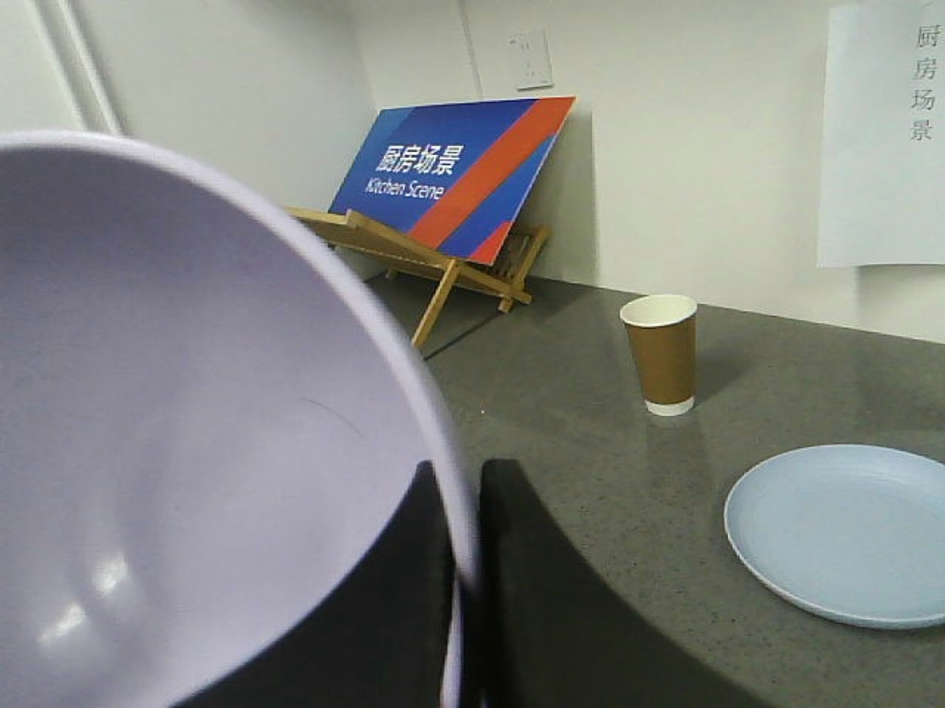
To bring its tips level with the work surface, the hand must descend 43.3 centimeters.
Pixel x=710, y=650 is 0.0 centimeters above the work surface.
